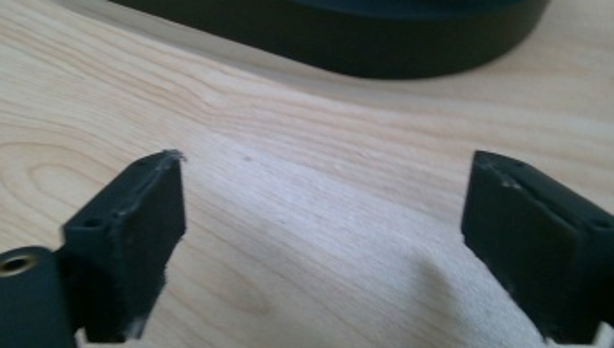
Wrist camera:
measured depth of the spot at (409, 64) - 149 millimeters
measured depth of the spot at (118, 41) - 176 millimeters
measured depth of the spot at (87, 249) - 63 millimeters
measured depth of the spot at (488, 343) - 104 millimeters
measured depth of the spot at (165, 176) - 83 millimeters
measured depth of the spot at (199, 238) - 122 millimeters
